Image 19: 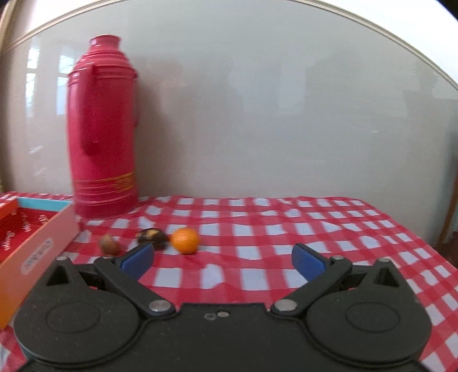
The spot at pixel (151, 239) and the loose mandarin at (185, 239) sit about 4.6 cm from each other.
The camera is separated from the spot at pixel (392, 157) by 49.2 cm.
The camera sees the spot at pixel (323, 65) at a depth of 41.4 cm.
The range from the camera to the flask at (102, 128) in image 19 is 30.7 cm.
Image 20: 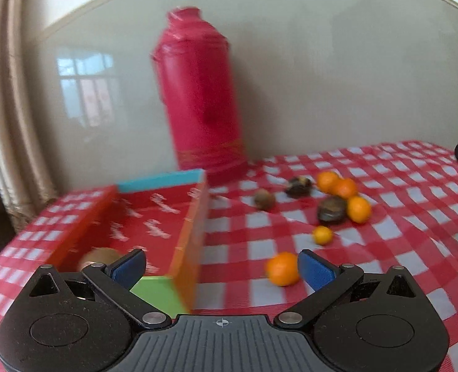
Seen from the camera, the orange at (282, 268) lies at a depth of 19.0 cm.
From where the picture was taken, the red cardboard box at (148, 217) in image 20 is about 36.5 cm away.
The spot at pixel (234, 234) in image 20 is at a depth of 29.3 cm.
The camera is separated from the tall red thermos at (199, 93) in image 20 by 36.0 cm.
